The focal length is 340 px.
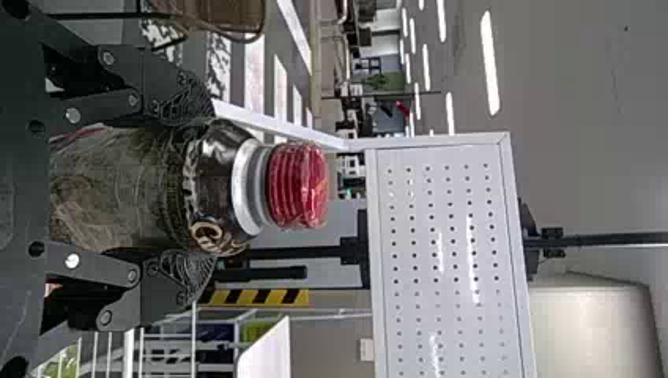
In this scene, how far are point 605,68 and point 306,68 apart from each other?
5.164m

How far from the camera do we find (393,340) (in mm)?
427

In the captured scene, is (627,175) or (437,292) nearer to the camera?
(437,292)

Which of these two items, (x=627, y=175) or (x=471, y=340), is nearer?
(x=471, y=340)

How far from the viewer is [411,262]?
43.7 cm

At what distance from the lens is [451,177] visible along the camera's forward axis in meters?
0.448

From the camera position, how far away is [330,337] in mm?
2061

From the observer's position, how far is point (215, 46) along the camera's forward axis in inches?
110.57

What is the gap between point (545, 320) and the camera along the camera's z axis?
1.885 metres

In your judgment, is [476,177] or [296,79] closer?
[476,177]

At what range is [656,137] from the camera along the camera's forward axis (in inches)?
71.06

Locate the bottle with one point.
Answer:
[296,185]

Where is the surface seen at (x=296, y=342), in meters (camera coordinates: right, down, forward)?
(-0.229, 0.955, 2.094)

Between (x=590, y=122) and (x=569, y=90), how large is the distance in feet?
1.246

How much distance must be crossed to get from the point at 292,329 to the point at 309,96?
5.245 m

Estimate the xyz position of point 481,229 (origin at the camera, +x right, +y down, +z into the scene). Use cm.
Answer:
(18.8, 5.3, 43.5)

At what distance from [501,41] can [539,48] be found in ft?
3.099

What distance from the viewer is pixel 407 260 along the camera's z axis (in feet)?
1.439
